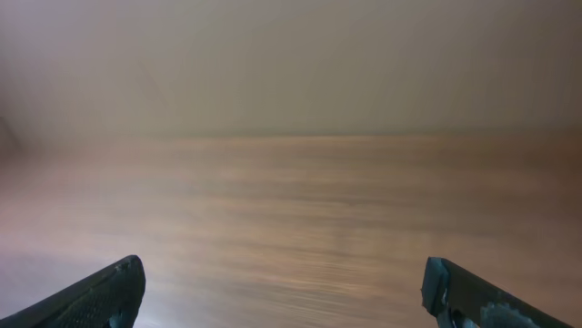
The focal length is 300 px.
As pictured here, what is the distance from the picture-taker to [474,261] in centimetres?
31.0

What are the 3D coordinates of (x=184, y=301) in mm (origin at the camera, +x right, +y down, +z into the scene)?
(-111, 148, 314)

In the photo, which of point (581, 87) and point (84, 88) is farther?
point (84, 88)

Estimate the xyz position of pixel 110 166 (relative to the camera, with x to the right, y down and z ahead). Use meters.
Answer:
(-0.394, 0.007, 0.651)

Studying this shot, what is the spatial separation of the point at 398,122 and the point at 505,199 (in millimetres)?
257

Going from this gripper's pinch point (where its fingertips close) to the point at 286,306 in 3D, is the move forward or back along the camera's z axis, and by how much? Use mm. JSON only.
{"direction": "forward", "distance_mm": 198}

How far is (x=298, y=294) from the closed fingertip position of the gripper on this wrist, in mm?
232

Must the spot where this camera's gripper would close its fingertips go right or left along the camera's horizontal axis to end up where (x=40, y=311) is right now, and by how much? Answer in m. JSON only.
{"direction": "left", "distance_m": 0.050}

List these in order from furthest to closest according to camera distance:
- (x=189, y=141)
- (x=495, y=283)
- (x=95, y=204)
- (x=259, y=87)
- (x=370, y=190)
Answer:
(x=189, y=141) > (x=259, y=87) > (x=95, y=204) > (x=370, y=190) > (x=495, y=283)

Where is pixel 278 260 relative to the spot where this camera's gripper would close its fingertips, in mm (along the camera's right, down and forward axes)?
(-11, 79, 253)

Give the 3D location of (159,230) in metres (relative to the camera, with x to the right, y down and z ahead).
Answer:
(-0.187, 0.097, 0.428)

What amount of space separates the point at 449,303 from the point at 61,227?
564 mm

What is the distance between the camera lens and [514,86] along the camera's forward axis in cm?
52.0

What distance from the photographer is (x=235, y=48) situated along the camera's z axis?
60.3cm

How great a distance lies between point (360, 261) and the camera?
32.9 centimetres

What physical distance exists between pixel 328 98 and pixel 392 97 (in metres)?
0.125

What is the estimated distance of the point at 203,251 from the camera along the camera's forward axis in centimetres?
37.7

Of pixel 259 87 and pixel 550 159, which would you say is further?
pixel 259 87

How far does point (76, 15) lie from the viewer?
0.646 metres

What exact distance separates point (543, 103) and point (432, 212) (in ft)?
1.143

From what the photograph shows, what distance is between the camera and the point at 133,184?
562mm

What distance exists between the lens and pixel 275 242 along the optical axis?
373mm

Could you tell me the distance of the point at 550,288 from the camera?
0.273 meters

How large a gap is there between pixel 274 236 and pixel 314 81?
345 millimetres

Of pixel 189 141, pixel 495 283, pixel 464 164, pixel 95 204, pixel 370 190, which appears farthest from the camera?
pixel 189 141

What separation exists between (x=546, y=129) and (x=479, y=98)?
0.131 m
